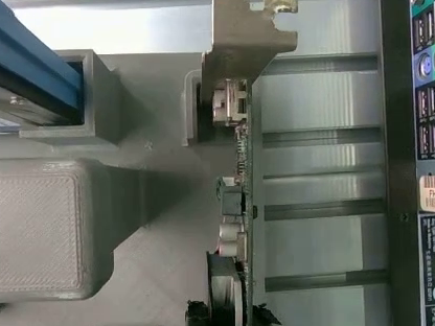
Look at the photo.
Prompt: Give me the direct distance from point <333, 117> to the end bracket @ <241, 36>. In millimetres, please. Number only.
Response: 131

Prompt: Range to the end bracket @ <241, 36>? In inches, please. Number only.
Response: 4.4

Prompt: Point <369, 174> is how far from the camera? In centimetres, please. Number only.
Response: 22.9

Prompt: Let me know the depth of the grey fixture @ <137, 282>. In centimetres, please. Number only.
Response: 21.7

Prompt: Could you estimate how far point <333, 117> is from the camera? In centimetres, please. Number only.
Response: 23.0

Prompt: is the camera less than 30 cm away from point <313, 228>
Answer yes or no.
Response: yes

